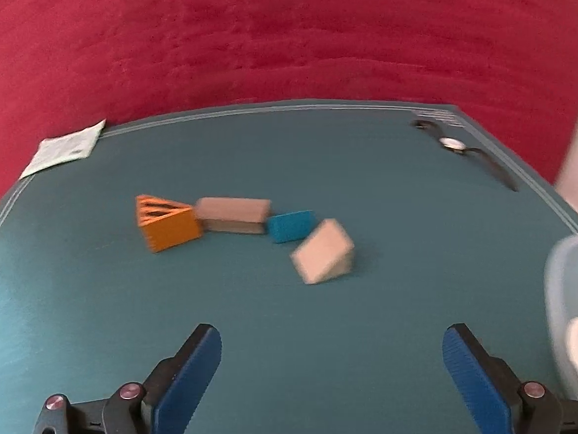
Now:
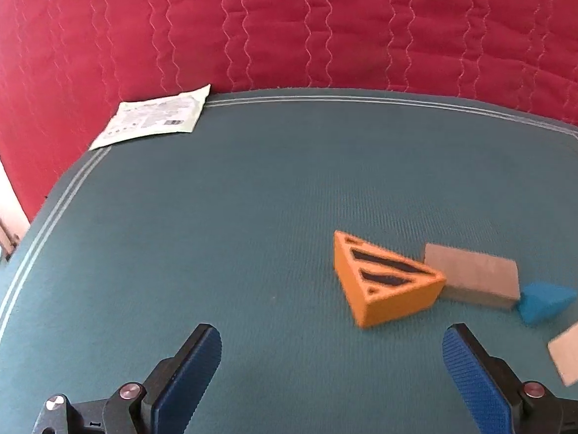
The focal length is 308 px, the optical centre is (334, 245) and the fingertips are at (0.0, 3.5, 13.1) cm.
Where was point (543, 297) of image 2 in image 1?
[288, 221]
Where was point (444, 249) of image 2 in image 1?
[213, 199]
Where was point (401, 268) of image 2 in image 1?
[167, 208]
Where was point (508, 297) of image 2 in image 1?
[253, 222]
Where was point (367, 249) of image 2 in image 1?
[153, 200]
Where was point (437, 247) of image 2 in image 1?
[209, 198]
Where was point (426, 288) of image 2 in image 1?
[178, 216]
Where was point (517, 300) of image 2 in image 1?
[262, 224]
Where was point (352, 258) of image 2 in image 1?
[142, 206]
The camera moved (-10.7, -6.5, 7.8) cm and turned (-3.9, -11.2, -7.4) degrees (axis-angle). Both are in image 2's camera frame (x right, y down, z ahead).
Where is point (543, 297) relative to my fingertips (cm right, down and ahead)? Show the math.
Same point in image 1: (288, 221)
Lens distortion: too large to triangulate
Estimated depth ≈ 14.0 cm
Right of the camera ≈ 11.5 cm
Down from the camera ≈ 2.9 cm
From the fingertips = (right, down, depth) − fingertips = (11.5, 2.9, 14.0) − (0.0, 3.5, 13.1) = (11.5, -0.6, 0.9) cm
Is that point where the fingertips would close? no
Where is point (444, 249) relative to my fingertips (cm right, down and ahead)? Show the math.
Same point in image 1: (213, 199)
Lens distortion: too large to triangulate
Estimated depth ≈ 16.5 cm
Right of the camera ≈ 6.1 cm
Down from the camera ≈ 0.2 cm
From the fingertips = (right, down, depth) − fingertips = (6.1, 0.2, 16.5) − (0.0, 3.5, 13.1) = (6.1, -3.3, 3.4) cm
Is that point where the fingertips would close? no
